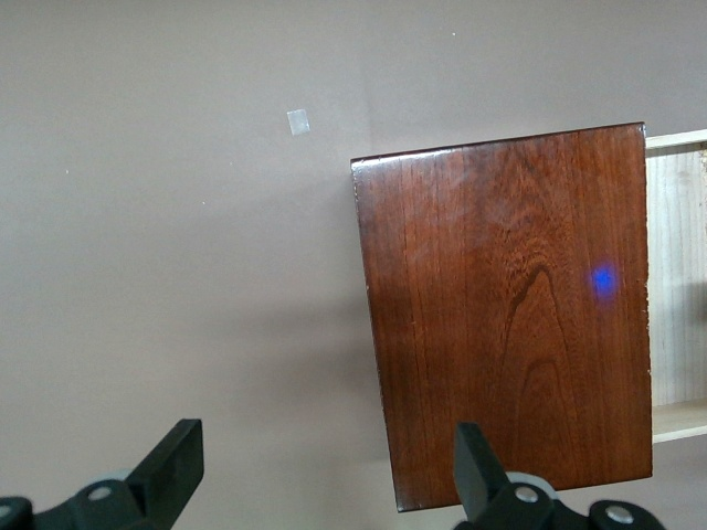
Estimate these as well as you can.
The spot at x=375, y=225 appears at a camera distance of 37 cm.
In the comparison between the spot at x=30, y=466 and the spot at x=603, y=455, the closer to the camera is the spot at x=603, y=455.
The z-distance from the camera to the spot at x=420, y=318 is 39 cm.
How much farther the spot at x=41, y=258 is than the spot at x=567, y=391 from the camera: 18 cm.
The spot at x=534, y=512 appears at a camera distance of 10 cm.
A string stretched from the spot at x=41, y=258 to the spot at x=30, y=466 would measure 31 cm.
